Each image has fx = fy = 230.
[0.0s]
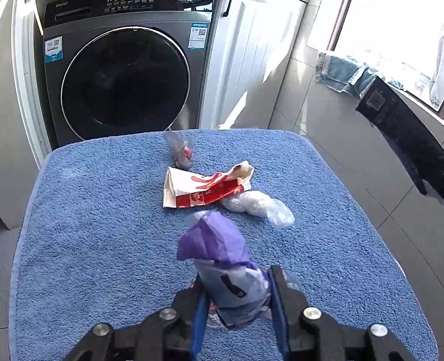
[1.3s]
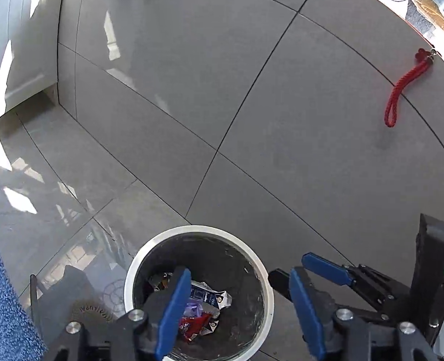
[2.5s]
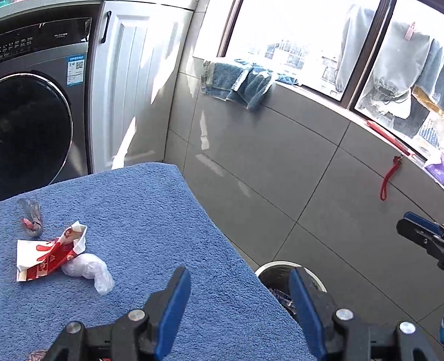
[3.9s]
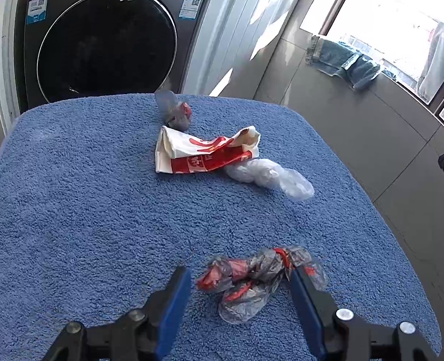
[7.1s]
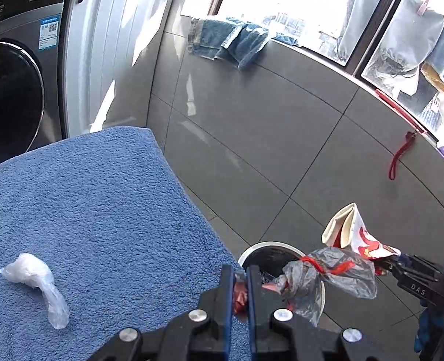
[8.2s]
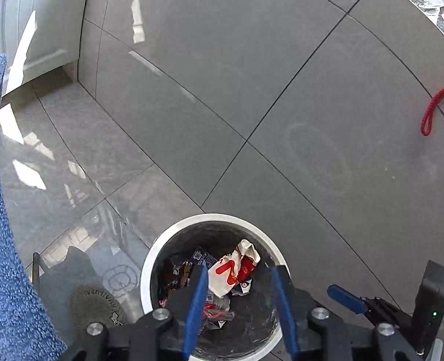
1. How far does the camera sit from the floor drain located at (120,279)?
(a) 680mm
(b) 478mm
b
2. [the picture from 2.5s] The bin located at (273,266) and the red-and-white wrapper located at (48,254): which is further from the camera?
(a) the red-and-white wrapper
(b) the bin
b
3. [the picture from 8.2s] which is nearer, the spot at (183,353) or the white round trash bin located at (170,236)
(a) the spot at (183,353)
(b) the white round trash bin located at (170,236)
a
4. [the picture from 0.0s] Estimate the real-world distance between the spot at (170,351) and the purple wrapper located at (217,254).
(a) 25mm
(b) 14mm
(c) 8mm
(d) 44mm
d
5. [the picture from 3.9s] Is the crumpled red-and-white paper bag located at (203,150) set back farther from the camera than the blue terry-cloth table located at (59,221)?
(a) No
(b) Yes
b
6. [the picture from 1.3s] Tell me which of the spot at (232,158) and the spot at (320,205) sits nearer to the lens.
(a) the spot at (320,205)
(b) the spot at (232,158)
a
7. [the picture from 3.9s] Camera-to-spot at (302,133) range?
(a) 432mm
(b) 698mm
a
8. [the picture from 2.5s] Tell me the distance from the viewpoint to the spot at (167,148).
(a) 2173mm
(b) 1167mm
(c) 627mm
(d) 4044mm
b
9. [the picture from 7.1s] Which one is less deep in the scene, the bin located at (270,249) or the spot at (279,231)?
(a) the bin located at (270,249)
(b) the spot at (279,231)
a
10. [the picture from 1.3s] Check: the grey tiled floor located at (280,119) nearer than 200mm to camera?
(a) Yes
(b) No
b
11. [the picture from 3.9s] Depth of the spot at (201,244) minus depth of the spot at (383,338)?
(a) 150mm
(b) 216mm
a
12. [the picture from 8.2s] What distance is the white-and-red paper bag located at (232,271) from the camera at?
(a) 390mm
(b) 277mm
a
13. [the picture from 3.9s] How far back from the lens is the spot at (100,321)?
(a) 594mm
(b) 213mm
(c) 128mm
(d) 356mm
c
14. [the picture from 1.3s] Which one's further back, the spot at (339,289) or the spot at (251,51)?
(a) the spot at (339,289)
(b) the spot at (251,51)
a
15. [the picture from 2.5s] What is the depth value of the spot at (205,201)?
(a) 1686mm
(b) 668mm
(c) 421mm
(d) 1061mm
d
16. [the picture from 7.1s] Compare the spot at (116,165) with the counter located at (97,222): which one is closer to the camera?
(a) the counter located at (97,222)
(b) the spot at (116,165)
a
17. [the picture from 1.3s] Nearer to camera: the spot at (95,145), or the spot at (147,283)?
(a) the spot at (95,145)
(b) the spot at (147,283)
b
